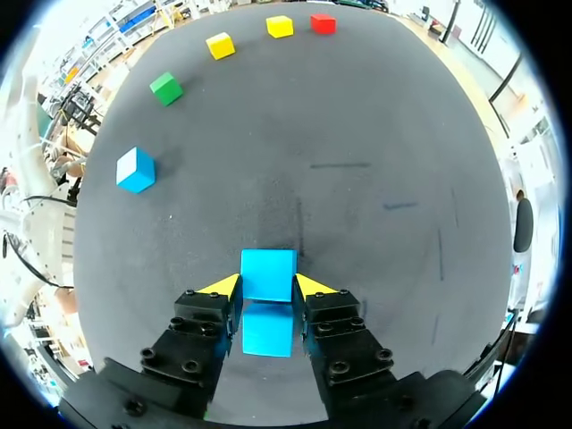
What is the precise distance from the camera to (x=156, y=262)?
141 mm

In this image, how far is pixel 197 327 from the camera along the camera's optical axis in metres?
0.061

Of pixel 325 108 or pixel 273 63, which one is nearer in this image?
pixel 325 108

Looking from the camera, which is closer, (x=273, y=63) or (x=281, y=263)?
(x=281, y=263)

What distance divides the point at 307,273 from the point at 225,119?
0.156 m

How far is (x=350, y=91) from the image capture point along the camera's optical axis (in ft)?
0.524

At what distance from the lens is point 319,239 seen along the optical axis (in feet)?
0.432

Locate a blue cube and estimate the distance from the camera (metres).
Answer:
[269, 271], 0.100 metres

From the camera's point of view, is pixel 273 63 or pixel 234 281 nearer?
pixel 234 281

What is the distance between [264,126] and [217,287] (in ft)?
0.446

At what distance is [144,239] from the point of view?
0.147 meters

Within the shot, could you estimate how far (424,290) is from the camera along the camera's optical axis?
0.110 metres

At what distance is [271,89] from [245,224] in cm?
14.0

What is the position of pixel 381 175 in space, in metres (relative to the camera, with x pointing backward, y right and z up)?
(-0.137, 0.088, 0.027)

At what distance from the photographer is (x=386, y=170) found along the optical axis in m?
0.137

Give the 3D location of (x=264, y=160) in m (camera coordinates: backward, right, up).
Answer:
(-0.150, -0.008, 0.039)

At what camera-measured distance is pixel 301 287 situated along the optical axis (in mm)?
85
